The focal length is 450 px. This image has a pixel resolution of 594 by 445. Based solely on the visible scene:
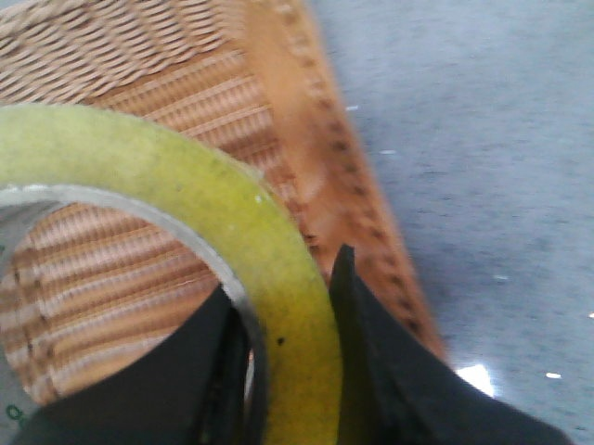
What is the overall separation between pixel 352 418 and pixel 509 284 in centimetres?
19.7

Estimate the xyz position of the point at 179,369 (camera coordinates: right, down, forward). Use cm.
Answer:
(-1.9, 2.7, 7.2)

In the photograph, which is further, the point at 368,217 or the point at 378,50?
the point at 378,50

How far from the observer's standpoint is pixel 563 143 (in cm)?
26.5

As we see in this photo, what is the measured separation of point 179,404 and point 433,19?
29.0 cm

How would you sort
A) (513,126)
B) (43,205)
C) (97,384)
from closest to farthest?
(97,384)
(43,205)
(513,126)

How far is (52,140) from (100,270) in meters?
0.21

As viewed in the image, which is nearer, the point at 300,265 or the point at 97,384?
the point at 97,384

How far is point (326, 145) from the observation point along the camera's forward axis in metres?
0.23

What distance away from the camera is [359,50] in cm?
29.6

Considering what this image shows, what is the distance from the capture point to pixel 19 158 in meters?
0.08

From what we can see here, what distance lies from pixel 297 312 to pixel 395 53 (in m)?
0.24

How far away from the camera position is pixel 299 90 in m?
0.24

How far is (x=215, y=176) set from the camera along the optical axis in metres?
0.09

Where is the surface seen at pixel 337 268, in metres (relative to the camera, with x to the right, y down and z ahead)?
(0.011, 0.019, 0.128)

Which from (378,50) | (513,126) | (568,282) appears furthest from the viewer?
(378,50)

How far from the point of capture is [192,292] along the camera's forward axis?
26.6 centimetres

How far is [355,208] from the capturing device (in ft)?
0.70

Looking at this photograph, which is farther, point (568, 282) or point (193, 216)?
point (568, 282)

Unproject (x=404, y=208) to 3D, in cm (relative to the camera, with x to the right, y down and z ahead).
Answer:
(6.3, 0.4, 27.1)

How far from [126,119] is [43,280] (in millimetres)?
238

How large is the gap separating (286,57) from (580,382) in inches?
9.06

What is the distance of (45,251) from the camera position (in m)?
0.28
